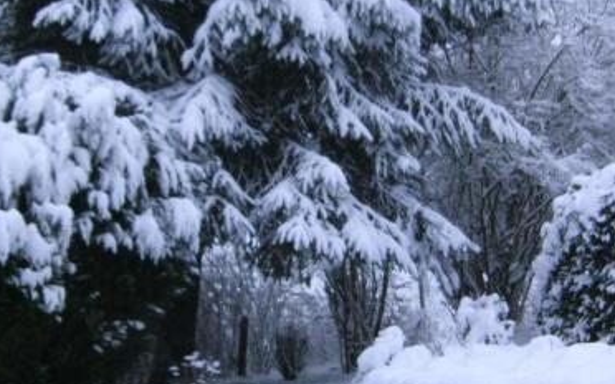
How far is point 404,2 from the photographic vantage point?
930 centimetres

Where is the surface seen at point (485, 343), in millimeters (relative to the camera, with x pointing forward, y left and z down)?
(7730, -1570, 1335)

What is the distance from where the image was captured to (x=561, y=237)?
7.53 metres

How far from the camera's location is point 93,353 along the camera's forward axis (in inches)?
315

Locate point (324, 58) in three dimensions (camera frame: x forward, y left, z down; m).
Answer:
(9.43, -0.19, -1.44)

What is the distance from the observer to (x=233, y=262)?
53.5 ft

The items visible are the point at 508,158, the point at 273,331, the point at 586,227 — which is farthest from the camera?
the point at 273,331

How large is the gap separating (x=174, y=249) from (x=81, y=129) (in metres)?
1.44

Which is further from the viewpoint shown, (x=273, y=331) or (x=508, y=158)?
(x=273, y=331)

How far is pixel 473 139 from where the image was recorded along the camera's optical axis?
10.9 meters

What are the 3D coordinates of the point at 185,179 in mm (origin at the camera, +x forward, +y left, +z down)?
(8205, 1135, -117)

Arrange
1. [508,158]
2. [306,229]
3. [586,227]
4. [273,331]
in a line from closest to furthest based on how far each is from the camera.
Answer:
[586,227], [306,229], [508,158], [273,331]

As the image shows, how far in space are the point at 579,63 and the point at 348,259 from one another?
194 inches

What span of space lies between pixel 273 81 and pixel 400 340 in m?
3.74

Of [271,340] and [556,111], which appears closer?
[556,111]

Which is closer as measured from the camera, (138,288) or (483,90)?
(138,288)

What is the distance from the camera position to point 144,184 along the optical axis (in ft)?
25.5

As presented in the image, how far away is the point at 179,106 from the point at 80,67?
1.58 m

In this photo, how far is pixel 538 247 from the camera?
42.9ft

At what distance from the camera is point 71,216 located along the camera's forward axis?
22.6ft

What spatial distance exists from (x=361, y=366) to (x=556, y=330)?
5.90 ft

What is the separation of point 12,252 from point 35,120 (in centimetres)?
115

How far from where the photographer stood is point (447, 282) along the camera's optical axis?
1183 cm
